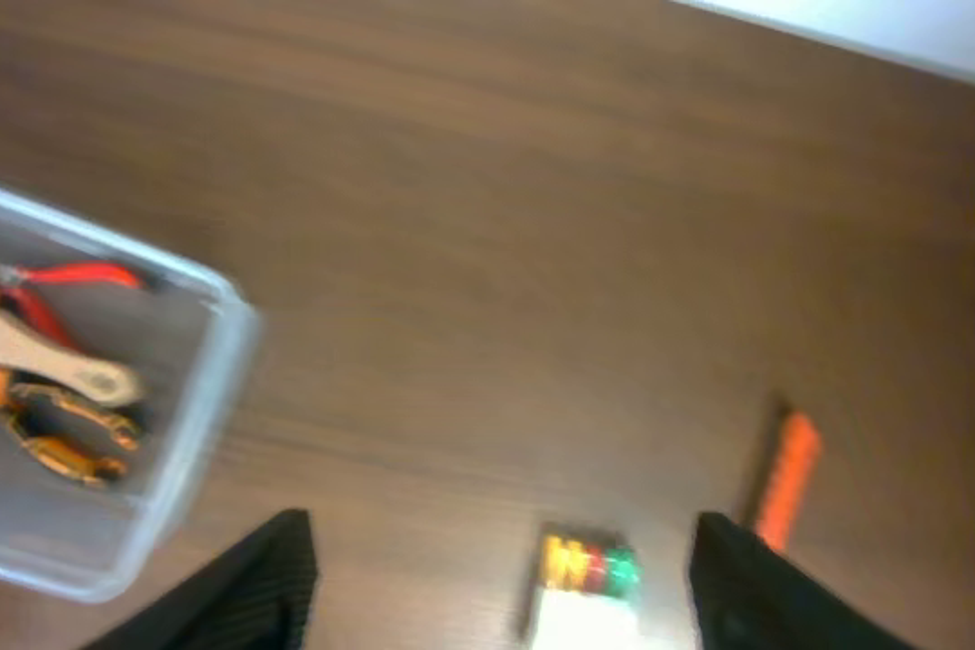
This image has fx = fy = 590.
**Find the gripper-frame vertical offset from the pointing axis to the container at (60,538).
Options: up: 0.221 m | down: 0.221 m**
down: 0.221 m

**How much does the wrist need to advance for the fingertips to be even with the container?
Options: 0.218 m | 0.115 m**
0.218 m

